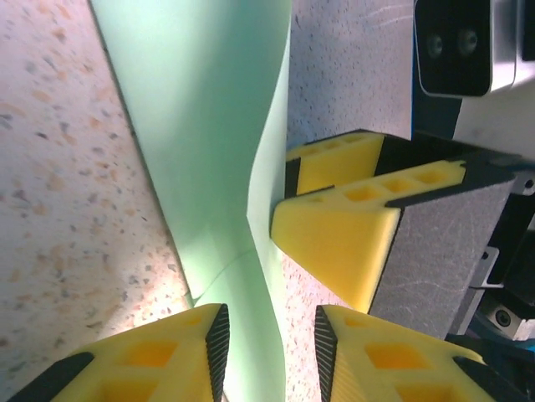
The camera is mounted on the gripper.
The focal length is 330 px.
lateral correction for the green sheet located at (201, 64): Left
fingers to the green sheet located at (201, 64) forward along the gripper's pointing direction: 5 centimeters
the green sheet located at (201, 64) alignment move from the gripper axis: 2 centimeters to the left / 6 centimeters up
